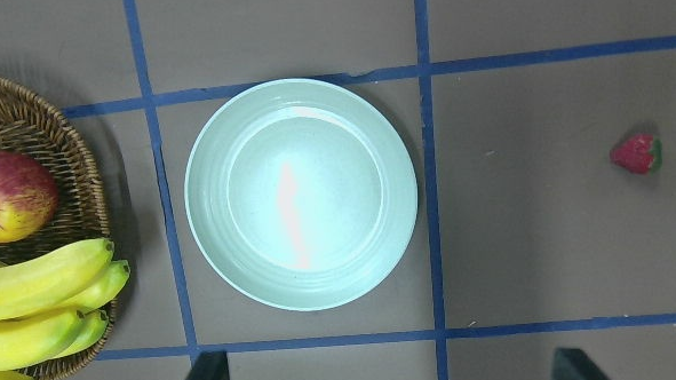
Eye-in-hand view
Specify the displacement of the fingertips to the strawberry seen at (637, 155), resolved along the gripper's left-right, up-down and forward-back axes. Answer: Right 20.8 centimeters; up 4.2 centimeters; forward 28.1 centimeters
